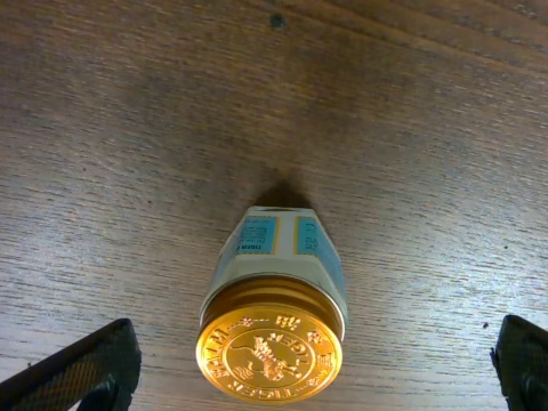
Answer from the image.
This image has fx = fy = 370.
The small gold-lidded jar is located 1.6 cm from the end effector's fingertips.
